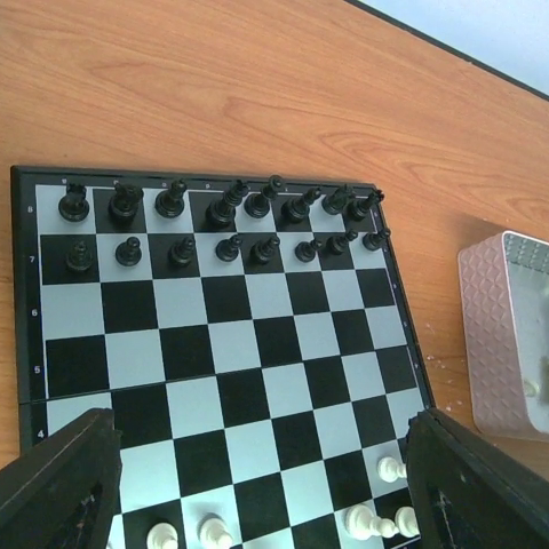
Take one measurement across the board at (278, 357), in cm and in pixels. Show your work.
True span ≈ 27.8 cm
Opposite edges: (17, 357), (420, 357)
Span in pixels = 420 - 17 = 403 px
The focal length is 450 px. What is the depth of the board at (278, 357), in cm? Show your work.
Distance from the camera = focal length · true span / span in pixels = 450 · 27.8 / 403 = 31.0 cm
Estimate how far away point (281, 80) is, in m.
0.406
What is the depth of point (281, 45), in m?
0.421
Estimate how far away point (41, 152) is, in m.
0.294
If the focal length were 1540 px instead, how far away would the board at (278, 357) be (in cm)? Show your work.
Distance from the camera = focal length · true span / span in pixels = 1540 · 27.8 / 403 = 106.2 cm
